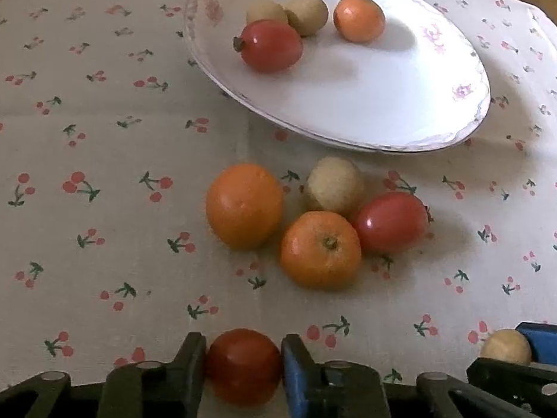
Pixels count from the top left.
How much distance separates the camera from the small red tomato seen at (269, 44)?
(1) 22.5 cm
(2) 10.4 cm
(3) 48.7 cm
1

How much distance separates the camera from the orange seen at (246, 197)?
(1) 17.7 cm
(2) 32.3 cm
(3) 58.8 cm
1

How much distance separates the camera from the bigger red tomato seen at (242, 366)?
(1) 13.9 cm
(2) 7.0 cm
1

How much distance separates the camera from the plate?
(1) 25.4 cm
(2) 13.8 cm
1

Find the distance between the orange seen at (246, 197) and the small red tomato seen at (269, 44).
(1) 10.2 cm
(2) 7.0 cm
1

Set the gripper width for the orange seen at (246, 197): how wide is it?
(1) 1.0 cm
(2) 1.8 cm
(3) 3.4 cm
3

